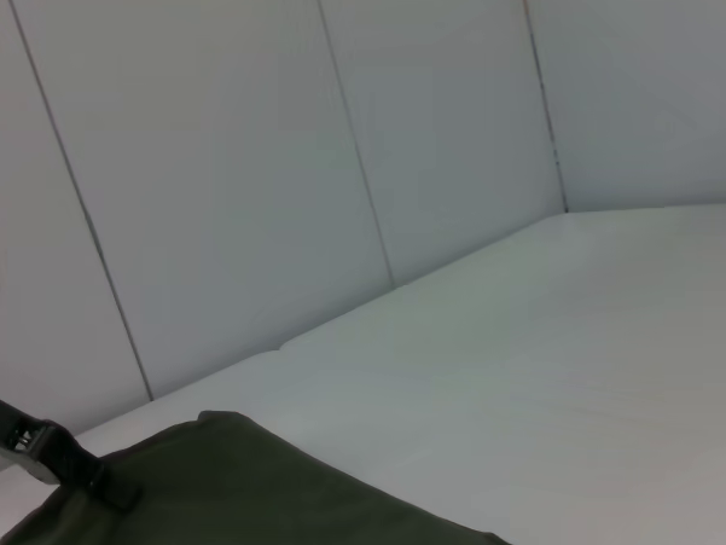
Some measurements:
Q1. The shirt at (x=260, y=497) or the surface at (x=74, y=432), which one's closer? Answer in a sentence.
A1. Out of the surface at (x=74, y=432) and the shirt at (x=260, y=497), closest to the camera is the shirt at (x=260, y=497).

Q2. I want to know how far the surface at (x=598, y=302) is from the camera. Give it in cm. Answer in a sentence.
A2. In camera coordinates, the surface at (x=598, y=302) has a depth of 78.2 cm.

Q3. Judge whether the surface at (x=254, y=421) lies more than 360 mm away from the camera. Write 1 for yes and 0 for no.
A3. 1

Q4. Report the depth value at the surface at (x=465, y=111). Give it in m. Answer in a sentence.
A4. The surface at (x=465, y=111) has a depth from the camera of 1.133 m.

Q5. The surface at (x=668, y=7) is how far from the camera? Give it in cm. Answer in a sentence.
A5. The surface at (x=668, y=7) appears at a camera distance of 99.1 cm.

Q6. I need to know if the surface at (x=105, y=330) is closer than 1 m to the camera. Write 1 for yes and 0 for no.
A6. 1

